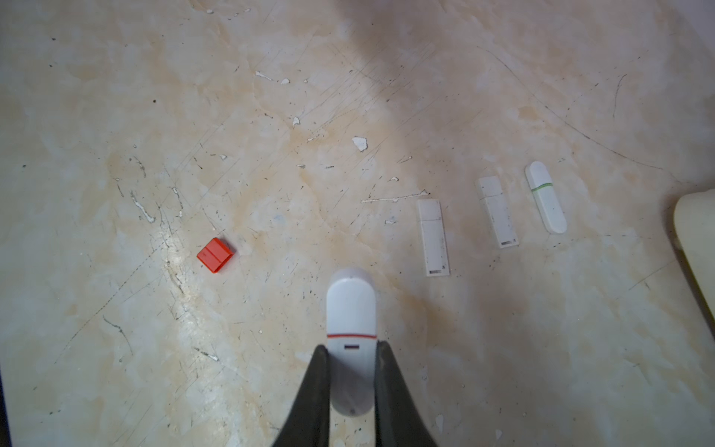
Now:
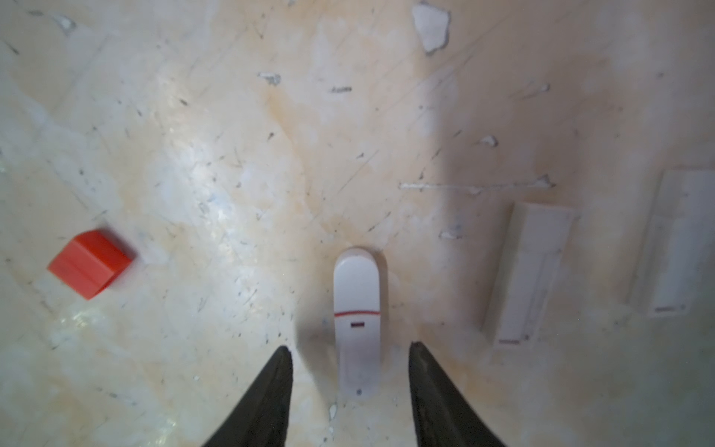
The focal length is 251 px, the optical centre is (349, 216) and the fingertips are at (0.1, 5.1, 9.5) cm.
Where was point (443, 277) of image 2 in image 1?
[392, 244]
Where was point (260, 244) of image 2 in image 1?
[298, 237]
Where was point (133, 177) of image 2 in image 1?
[240, 211]
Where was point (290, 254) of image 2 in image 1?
[313, 241]
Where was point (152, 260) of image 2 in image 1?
[243, 253]
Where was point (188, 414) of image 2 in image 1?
[253, 364]
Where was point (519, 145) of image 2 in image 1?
[408, 179]
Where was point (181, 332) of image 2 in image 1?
[254, 297]
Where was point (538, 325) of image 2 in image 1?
[447, 260]
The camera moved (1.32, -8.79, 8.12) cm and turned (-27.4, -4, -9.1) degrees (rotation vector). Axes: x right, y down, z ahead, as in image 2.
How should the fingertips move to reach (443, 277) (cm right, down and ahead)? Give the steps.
Match in image 1: (392, 244)
Lens distortion: small
With the camera's turn undone = (392, 244) rotated by (27.4, 4, 9.1) degrees = (418, 128)
Disparity in y = 128 - 277 = -149 px
Pixels from centre = 128 - 216 = -88 px
Depth = (focal length * move down - pixels from centre * move ahead) / disparity = (251 * (-8.79) - (-88) * 8.12) / (-149) = (-2206.29 - (-714.56)) / (-149) = -1491.73 / (-149) = 10.0 cm
Right of the camera ~ 3.8 cm
Down from the camera ~ 2.3 cm
From the fingertips = (right, down, depth) - fingertips = (3.8, 2.3, 10.0) - (0.1, 5.1, 9.5) = (3.7, -2.8, 0.5) cm
Between the fingers? no
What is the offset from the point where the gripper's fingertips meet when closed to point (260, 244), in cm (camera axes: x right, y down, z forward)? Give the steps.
Match in image 1: (298, 237)
Lens distortion: small
With the camera's turn undone = (298, 237) rotated by (27.4, 4, 9.1) degrees = (320, 104)
Disparity in y = 104 - 244 = -140 px
Pixels from centre = 104 - 216 = -112 px
Depth = (focal length * move down - pixels from centre * move ahead) / disparity = (251 * (-8.79) - (-112) * 8.12) / (-140) = (-2206.29 - (-909.44)) / (-140) = -1296.85 / (-140) = 9.3 cm
Right of the camera = (x - centre x) * depth / focal length = (260 - 349) * 9.3 / 251 = -3.3 cm
Down from the camera = (y - centre y) * depth / focal length = (244 - 216) * 9.3 / 251 = 1.0 cm
From the fingertips = (right, down, depth) - fingertips = (-3.3, 1.0, 9.3) - (0.1, 5.1, 9.5) = (-3.4, -4.1, -0.2) cm
Between the fingers? no
